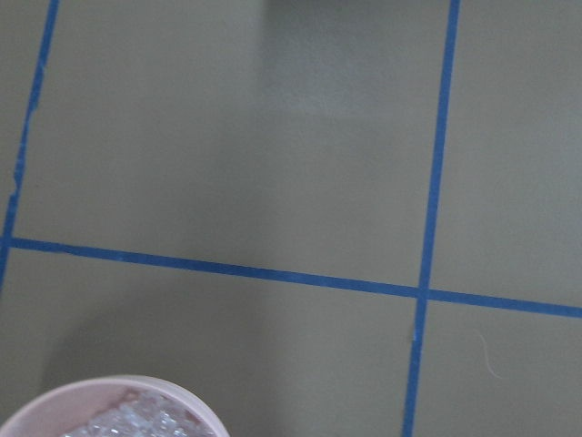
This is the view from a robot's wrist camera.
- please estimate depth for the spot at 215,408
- 39.0 centimetres
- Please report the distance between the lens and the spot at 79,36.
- 42.5 centimetres
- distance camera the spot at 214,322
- 39.8 centimetres
